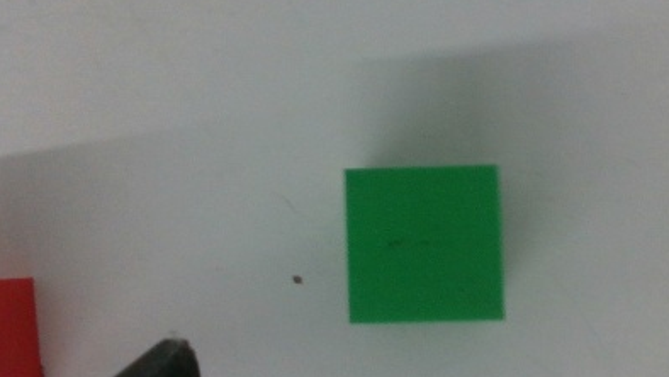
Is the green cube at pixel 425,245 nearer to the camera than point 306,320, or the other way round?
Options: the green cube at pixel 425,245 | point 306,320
the green cube at pixel 425,245
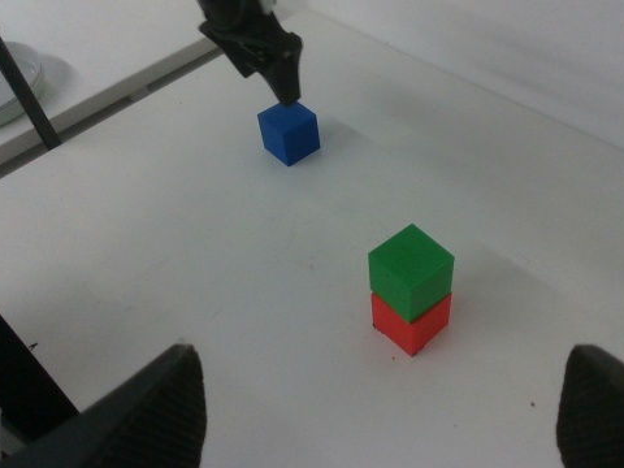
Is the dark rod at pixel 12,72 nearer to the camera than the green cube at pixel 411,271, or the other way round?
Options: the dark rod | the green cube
the green cube
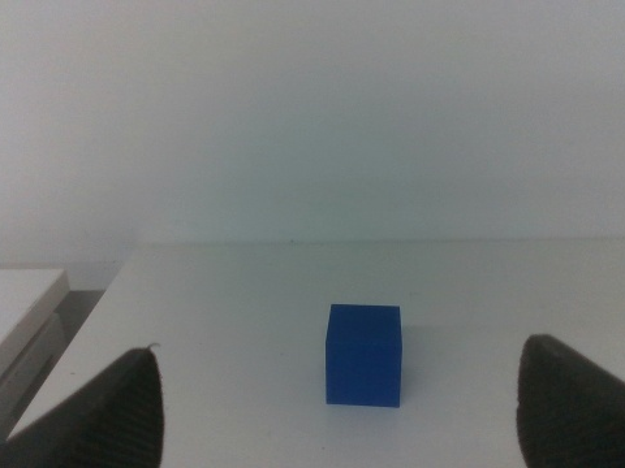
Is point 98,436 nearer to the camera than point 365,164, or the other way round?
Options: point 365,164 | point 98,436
point 98,436
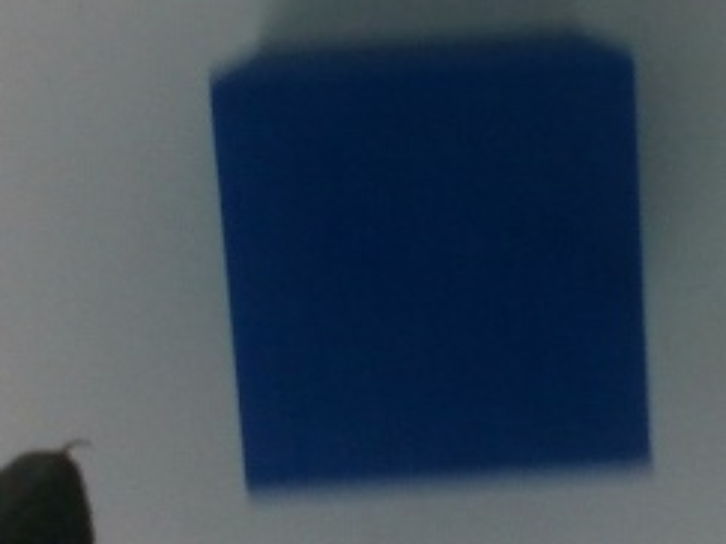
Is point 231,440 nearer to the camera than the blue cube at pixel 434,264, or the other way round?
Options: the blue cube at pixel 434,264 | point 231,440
the blue cube at pixel 434,264
